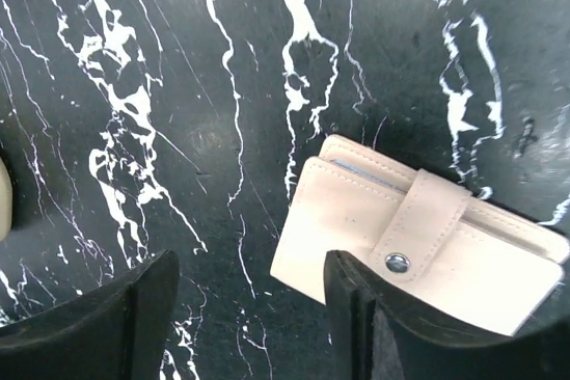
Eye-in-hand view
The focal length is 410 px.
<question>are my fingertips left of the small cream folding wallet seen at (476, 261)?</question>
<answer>yes</answer>
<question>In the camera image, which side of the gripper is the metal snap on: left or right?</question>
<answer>right</answer>
